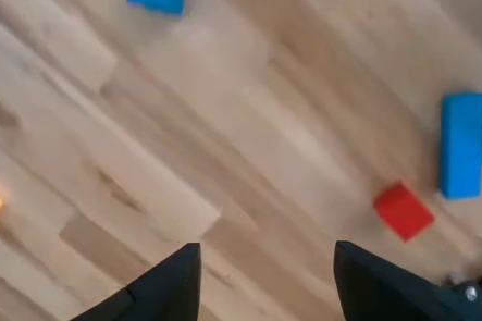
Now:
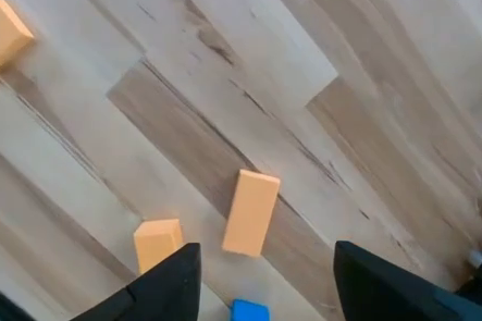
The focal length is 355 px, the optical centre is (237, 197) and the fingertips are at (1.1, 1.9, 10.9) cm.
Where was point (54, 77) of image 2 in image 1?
[23, 226]
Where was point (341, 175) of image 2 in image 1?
[238, 285]
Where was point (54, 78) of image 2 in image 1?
[23, 227]
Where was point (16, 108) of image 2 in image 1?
[2, 246]
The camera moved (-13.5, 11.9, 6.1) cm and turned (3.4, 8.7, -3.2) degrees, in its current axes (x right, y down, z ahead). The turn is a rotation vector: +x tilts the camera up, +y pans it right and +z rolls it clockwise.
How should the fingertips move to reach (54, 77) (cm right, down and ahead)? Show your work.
In image 1: (23, 226)
Lens distortion: small
Corrected for the turn = (23, 226) rotated by (-3.4, -8.7, 3.2) degrees = (-62, 237)
Shift in y = 237 - 77 = 160 px
Pixels from centre = 237 - 197 = 40 px
Depth = (focal length * move down - pixels from centre * move ahead) / shift = (355 * 11.9 - 40 * 6.1) / 160 = (4224.5 - 244) / 160 = 3980.5 / 160 = 24.9 cm
Right of the camera ≈ -13.0 cm
Down from the camera ≈ -8.5 cm
From the fingertips = (right, down, depth) - fingertips = (-13.0, -8.5, 24.9) - (1.1, 1.9, 10.9) = (-14.1, -10.4, 14.0) cm
Between the fingers? no
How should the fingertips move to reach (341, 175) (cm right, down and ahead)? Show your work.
In image 1: (238, 285)
Lens distortion: small
Corrected for the turn = (238, 285) rotated by (-3.4, -8.7, 3.2) degrees = (178, 307)
Shift in x = 178 - 341 = -163 px
Pixels from centre = 178 - 237 = -59 px
Depth = (focal length * move right - pixels from centre * move ahead) / shift = (355 * (-13.5) - (-59) * 6.1) / (-163) = (-4792.5 - (-359.9)) / (-163) = -4432.6 / (-163) = 27.2 cm
Right of the camera = (x - centre x) * depth / focal length = (341 - 237) * 27.2 / 355 = 8.0 cm
Down from the camera = (y - centre y) * depth / focal length = (175 - 197) * 27.2 / 355 = -1.7 cm
From the fingertips = (right, down, depth) - fingertips = (8.0, -1.7, 27.2) - (1.1, 1.9, 10.9) = (6.9, -3.6, 16.3) cm
Between the fingers? no
